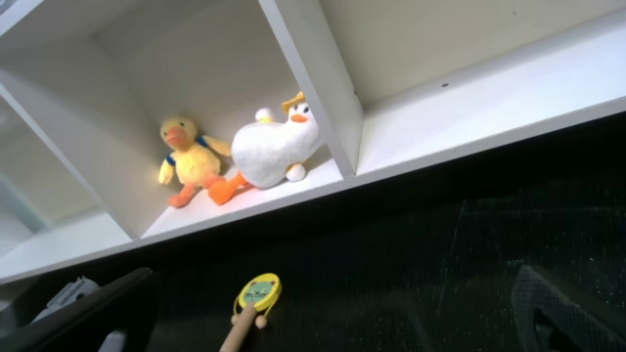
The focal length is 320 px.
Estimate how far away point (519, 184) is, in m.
0.330
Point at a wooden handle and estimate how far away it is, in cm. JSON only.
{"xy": [240, 329], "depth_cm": 31.4}
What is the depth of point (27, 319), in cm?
59.9
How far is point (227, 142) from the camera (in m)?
0.502
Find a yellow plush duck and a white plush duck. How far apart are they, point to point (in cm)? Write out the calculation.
Yellow plush duck: at (194, 161), depth ≈ 45.7 cm
White plush duck: at (272, 147), depth ≈ 34.2 cm
Gap in the image plane ≈ 12.6 cm
Depth gap = 45.7 - 34.2 = 11.5 cm
Distance = sqrt(gap in the image plane^2 + depth gap^2) = sqrt(12.6^2 + 11.5^2) = 17.1 cm
